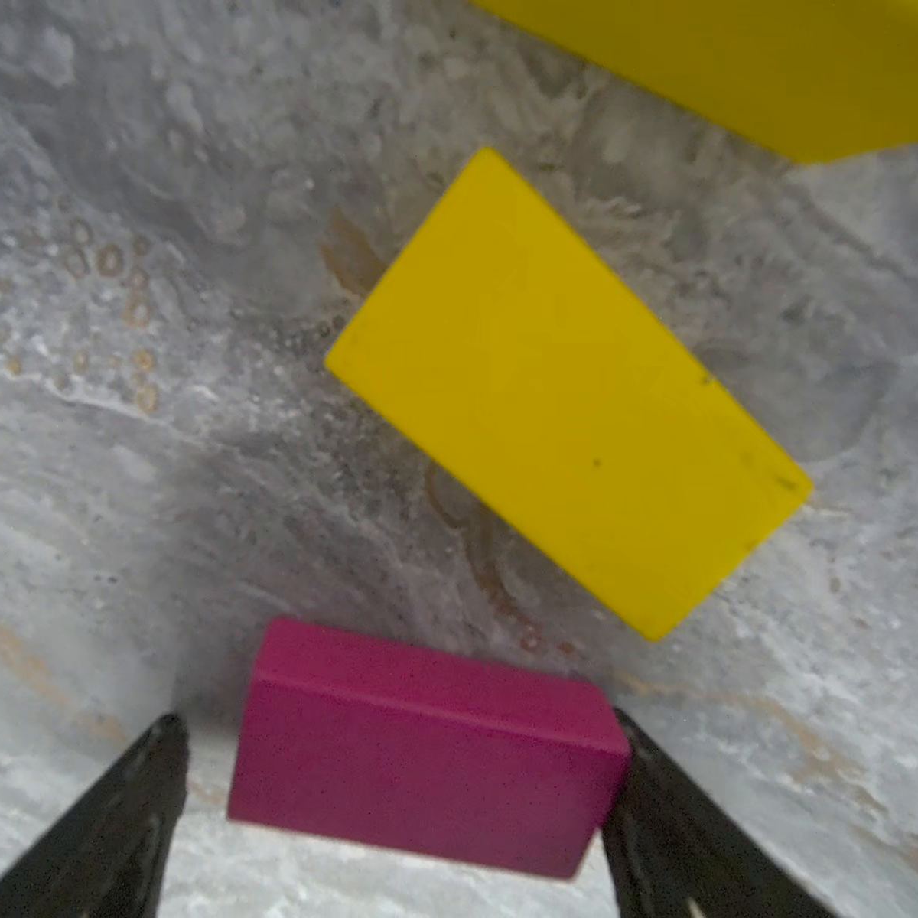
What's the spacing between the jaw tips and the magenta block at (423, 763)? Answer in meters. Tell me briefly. From the fingertips, the distance to the magenta block at (423, 763) comes to 0.014 m.
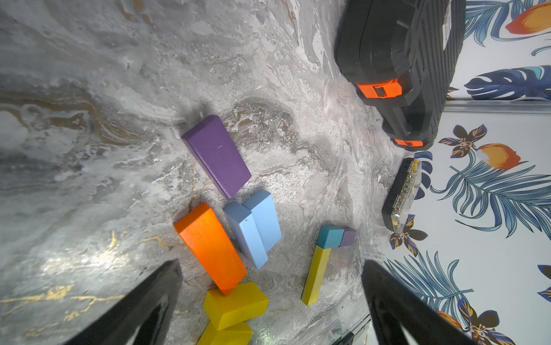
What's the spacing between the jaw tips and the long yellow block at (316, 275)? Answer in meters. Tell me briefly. From the fingertips, the distance to the long yellow block at (316, 275) comes to 0.249 m.
